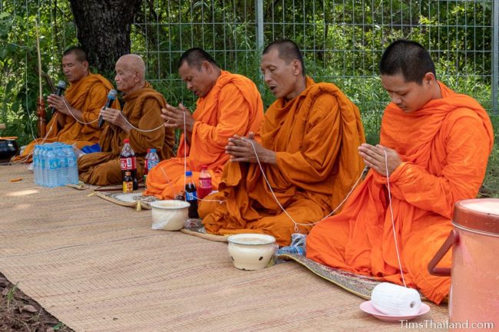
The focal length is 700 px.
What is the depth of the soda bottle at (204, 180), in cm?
557.8
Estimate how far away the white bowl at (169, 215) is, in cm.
502.0
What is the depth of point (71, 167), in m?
7.078
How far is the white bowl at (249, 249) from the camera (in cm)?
399.6
